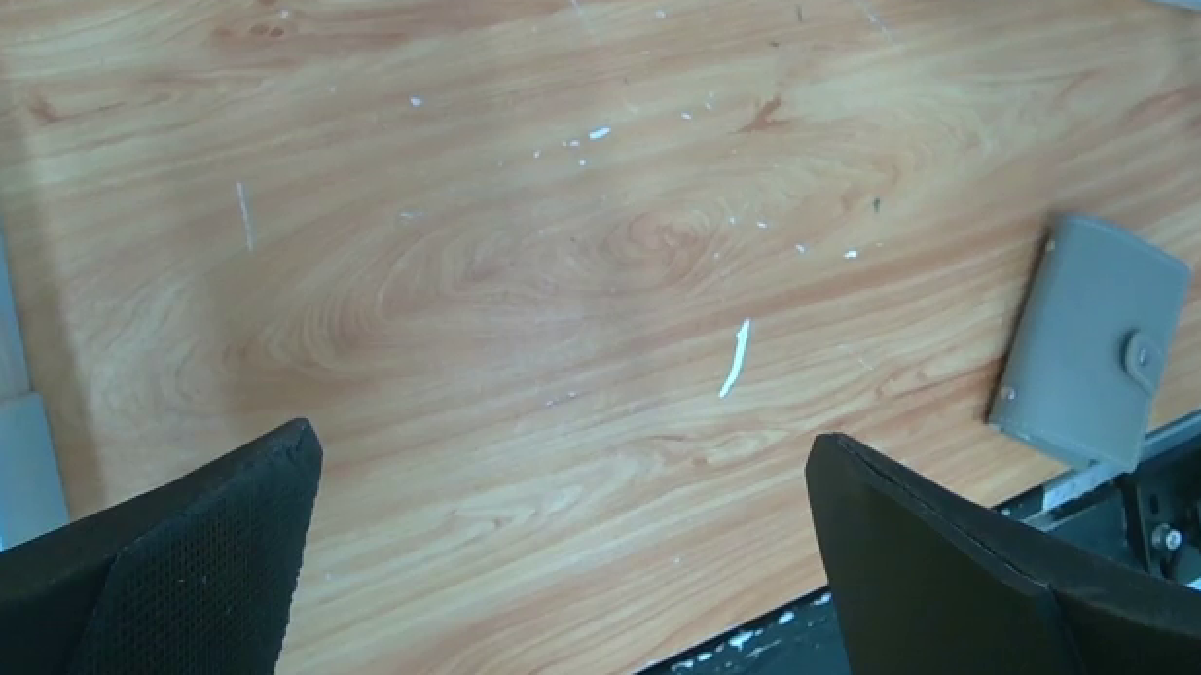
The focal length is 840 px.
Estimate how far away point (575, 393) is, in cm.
32.5
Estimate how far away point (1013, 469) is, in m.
0.40
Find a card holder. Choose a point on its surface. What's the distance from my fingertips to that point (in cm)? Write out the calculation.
Where the fingertips would meet: at (564, 450), depth ≈ 14.9 cm
Card holder: at (1112, 286), depth ≈ 38.6 cm
Ahead = object depth - fingertip depth = 38.6 - 14.9 = 23.7 cm
Right of the fingertips ≈ 25.3 cm
Down from the fingertips ≈ -4.6 cm
Total distance = √(ahead² + right² + down²) = √(23.7² + 25.3² + (-4.6)²) = 35.0 cm
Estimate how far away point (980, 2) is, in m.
0.38
